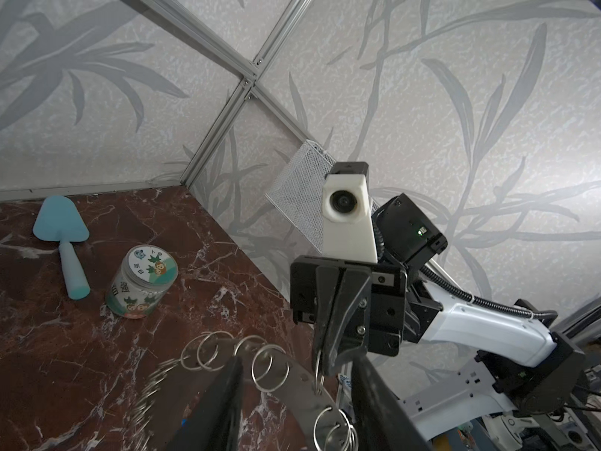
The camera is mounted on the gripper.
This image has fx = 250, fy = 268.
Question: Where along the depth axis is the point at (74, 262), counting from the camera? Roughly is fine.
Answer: Roughly 40cm.

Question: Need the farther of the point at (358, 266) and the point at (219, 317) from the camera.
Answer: The point at (219, 317) lies farther out.

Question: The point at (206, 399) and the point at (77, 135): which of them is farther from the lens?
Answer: The more distant is the point at (77, 135).

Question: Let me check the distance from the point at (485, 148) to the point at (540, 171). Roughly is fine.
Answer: Roughly 13cm in a straight line.

